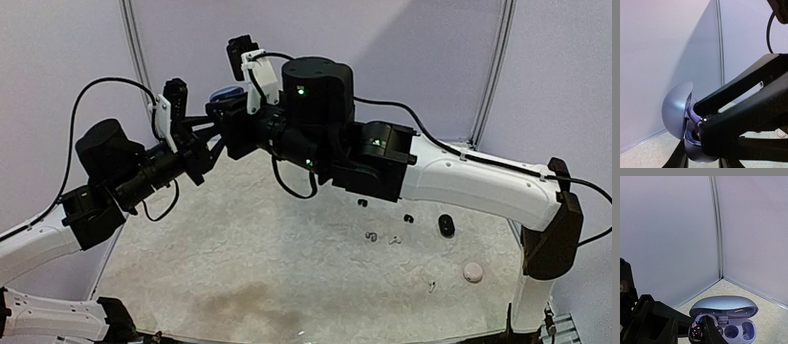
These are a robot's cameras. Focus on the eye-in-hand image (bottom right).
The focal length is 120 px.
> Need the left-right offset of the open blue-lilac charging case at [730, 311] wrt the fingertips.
Right: 4 cm.
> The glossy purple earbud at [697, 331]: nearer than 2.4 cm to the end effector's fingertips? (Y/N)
Y.
